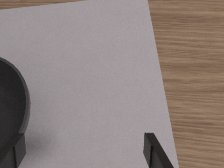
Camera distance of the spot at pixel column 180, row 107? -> about 24.2 centimetres
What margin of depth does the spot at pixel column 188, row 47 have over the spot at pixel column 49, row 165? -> about 5.2 centimetres
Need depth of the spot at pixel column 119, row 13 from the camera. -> about 29.6 centimetres
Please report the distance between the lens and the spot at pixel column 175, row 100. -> about 24.5 centimetres
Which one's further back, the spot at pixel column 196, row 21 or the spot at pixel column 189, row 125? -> the spot at pixel column 196, row 21
